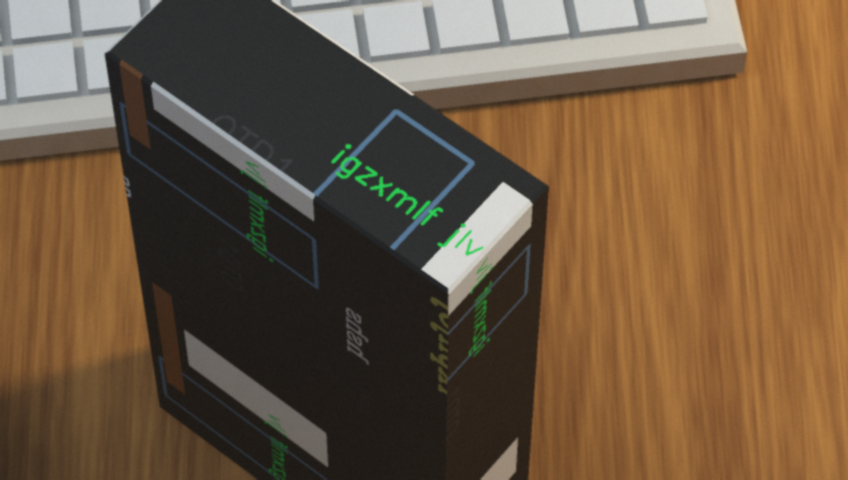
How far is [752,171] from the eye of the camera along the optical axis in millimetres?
820

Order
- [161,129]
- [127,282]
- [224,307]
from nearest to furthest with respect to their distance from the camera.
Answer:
[161,129], [224,307], [127,282]

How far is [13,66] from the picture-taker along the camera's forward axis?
82.0 centimetres

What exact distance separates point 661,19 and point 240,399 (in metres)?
0.170

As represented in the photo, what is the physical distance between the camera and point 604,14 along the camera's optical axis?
82.5cm

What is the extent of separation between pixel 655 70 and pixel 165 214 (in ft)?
0.625

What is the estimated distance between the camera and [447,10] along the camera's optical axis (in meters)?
0.826

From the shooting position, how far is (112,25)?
2.700 ft

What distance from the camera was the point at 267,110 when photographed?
63.5 centimetres

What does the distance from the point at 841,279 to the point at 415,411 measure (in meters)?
0.176

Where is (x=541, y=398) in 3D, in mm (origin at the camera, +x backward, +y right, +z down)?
(-784, 30, 41)

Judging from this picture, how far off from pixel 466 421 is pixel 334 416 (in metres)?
0.043

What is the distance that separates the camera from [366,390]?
680mm

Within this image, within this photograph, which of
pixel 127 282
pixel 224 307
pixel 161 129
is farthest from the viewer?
pixel 127 282

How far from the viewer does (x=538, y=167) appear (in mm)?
820

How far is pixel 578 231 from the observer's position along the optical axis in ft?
2.658

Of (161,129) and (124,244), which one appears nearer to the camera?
(161,129)

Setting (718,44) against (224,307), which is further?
(718,44)

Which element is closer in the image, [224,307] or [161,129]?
[161,129]

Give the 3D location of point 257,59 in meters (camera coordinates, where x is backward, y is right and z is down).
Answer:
(-0.642, -0.035, -0.038)

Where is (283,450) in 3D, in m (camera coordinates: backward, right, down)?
(-0.743, -0.034, 0.051)

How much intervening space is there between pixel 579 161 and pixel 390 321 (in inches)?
7.43

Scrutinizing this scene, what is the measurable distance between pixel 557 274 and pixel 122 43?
19.4 centimetres
